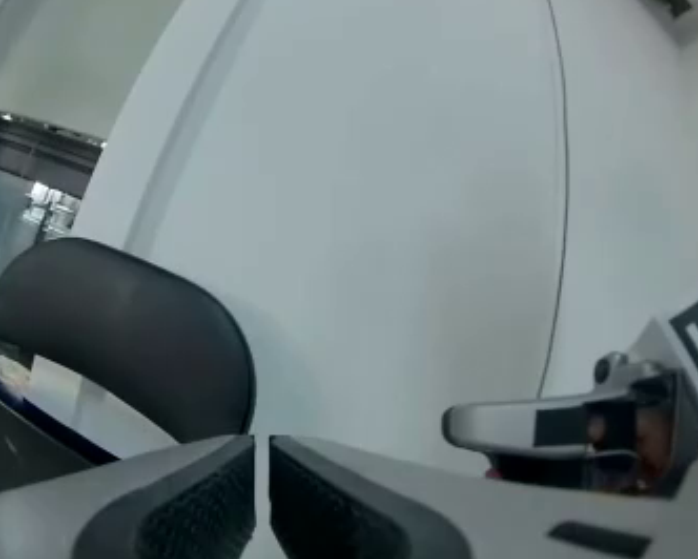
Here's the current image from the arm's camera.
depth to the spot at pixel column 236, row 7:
0.419 meters
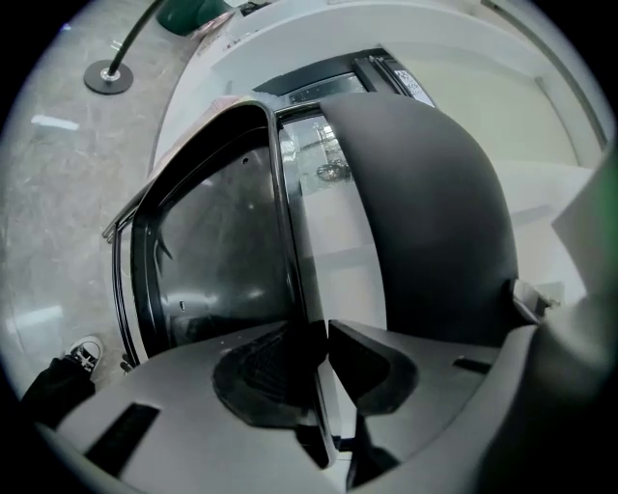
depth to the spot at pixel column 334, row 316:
0.241 meters
